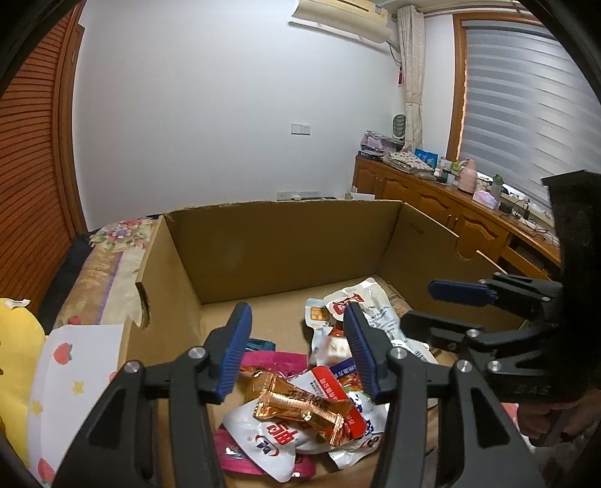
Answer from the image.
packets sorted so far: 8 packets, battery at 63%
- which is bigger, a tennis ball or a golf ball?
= a tennis ball is bigger than a golf ball.
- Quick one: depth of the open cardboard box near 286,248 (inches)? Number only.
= 10.5
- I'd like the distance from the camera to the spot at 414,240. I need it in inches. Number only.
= 11.2
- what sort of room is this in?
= a bedroom, by the look of it
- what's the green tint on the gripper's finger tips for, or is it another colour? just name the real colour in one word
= blue
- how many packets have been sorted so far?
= 8 packets have been sorted so far.
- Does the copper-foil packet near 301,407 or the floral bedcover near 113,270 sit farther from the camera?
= floral bedcover
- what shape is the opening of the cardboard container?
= it's roughly rectangular.
